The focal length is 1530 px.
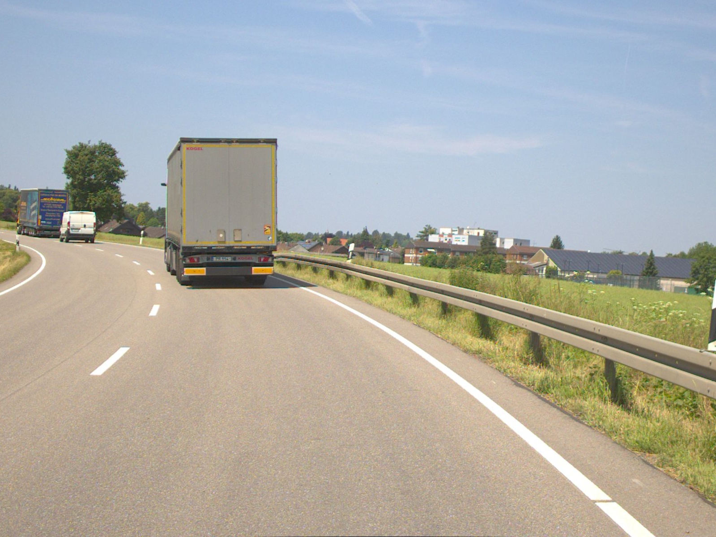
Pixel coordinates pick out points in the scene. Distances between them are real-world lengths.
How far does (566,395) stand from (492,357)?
14.9 ft

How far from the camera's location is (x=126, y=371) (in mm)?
17217

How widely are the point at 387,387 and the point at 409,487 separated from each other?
600 cm

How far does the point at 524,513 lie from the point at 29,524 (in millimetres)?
2694

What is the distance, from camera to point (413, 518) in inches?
328

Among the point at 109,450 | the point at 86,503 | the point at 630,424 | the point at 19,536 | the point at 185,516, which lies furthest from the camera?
the point at 630,424

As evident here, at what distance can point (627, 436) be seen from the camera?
11510 mm

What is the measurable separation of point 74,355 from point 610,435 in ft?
30.9

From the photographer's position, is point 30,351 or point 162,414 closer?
point 162,414

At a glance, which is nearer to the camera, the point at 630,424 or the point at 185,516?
the point at 185,516

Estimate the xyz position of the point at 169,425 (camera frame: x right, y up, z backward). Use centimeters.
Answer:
(-152, -126, -1242)

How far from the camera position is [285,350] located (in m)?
20.2

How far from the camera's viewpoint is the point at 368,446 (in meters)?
11.2

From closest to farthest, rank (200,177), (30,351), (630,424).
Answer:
(630,424), (30,351), (200,177)

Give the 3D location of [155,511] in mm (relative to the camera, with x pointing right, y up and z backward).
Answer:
(-1121, -1337, -8498)

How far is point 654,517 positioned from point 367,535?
5.19 feet

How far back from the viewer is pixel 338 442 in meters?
11.3

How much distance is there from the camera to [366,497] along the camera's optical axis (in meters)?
8.90

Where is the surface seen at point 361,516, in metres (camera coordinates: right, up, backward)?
(0.02, -1.36, -8.45)

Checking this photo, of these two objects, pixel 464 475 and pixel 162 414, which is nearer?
pixel 464 475

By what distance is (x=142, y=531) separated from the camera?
7965mm

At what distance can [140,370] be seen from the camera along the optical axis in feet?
56.8

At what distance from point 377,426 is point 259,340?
9.92m
